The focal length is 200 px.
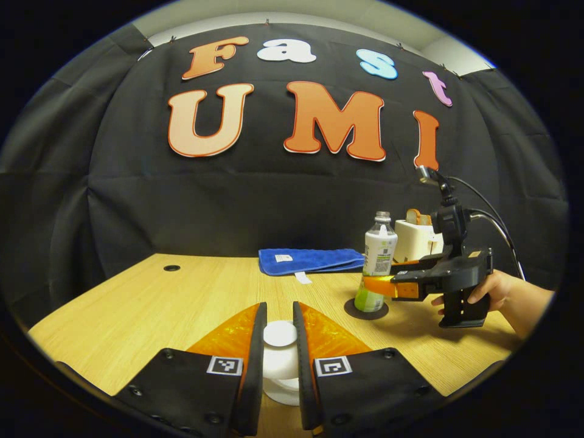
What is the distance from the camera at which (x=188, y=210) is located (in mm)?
602

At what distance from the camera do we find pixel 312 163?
0.613 metres

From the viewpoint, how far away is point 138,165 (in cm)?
51.2

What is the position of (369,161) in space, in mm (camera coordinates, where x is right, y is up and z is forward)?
(271, 225, 611)

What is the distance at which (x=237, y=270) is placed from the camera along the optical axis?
1.879ft

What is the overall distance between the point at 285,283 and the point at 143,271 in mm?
446

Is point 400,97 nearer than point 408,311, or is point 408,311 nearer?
point 408,311

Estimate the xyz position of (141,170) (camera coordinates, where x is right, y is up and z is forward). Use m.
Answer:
(-0.530, 0.206, 0.521)

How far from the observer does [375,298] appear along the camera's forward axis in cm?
33.2

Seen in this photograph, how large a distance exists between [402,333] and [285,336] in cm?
30.3

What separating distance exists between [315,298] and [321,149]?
0.505 m

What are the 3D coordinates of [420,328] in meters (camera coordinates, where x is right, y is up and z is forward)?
(0.253, -0.232, 0.253)

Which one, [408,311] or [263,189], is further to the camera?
[263,189]

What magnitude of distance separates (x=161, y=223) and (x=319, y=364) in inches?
27.98

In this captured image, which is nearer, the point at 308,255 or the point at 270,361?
the point at 270,361

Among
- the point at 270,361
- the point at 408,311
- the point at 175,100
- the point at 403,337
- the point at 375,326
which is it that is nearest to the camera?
the point at 270,361

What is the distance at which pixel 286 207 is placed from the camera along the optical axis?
0.649 metres

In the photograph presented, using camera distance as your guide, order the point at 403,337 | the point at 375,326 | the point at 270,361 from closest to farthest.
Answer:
the point at 270,361, the point at 403,337, the point at 375,326

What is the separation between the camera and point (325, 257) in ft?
2.009

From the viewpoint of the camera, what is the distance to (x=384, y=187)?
636 mm

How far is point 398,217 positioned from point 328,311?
19.86 inches

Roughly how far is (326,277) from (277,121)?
1.905ft

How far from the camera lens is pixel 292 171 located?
0.618m
